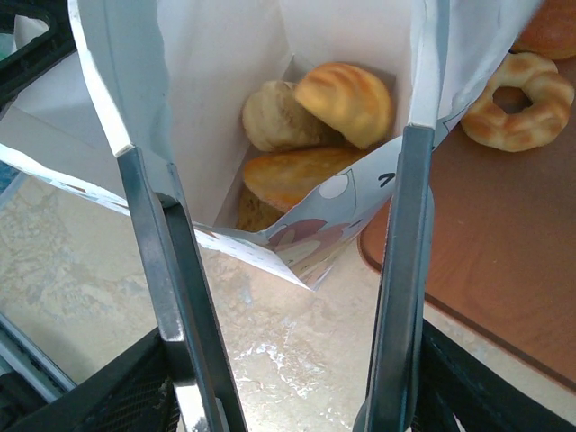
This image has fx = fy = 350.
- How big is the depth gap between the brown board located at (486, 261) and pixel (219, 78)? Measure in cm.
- 5.5 cm
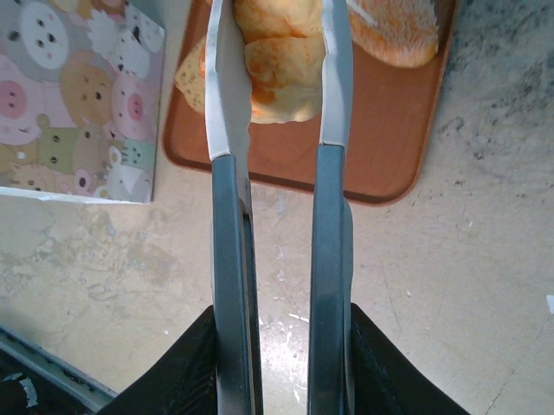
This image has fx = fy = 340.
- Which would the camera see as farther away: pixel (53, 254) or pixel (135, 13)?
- pixel (53, 254)
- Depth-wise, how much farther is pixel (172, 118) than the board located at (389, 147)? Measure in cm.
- 8.7 cm
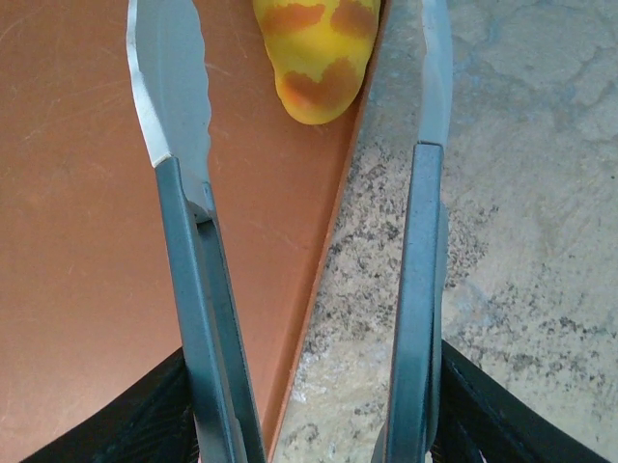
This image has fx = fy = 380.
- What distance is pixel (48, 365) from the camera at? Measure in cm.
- 19.1 cm
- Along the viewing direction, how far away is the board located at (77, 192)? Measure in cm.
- 18.8 cm
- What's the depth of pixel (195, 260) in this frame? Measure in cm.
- 8.3 cm
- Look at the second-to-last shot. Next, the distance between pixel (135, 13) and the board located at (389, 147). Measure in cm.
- 29.7 cm
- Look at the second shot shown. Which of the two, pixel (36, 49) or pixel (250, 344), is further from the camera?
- pixel (36, 49)
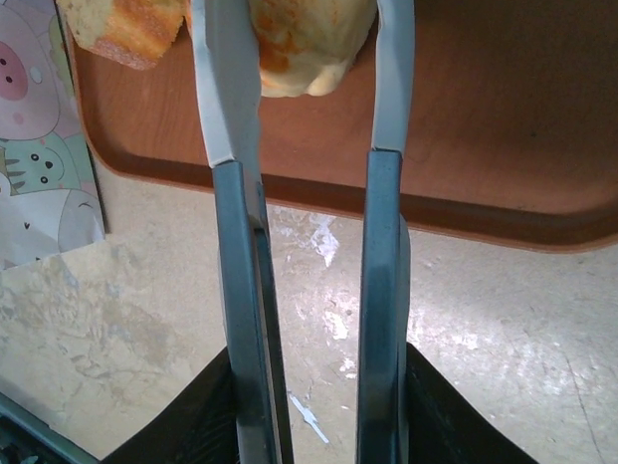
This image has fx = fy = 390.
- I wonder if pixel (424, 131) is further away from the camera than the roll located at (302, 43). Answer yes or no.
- yes
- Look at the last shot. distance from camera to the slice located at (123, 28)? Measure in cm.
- 15.5 cm
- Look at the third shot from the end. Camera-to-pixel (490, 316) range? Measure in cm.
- 25.8 cm
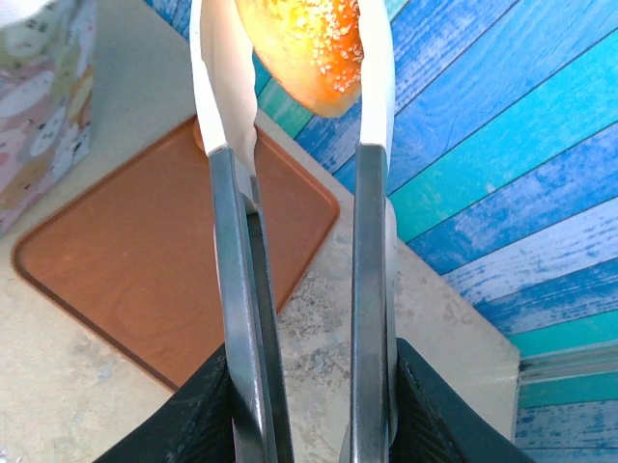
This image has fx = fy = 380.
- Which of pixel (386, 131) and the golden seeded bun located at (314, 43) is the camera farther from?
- the golden seeded bun located at (314, 43)
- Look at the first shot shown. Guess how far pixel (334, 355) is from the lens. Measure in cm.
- 33.7 cm
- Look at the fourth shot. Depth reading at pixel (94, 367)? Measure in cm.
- 31.3 cm
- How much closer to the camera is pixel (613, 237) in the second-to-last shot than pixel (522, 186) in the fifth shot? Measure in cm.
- 44.0 cm
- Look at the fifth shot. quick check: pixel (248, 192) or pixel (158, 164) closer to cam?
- pixel (248, 192)
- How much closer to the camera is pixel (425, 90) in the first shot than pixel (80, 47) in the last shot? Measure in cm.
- 21.0 cm
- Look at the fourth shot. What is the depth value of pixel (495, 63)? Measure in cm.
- 12.7 cm
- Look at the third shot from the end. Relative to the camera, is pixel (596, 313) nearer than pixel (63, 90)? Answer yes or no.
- no
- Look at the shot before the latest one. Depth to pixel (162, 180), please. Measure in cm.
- 20.1 cm
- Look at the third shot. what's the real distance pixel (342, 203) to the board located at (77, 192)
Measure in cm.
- 13.5 cm
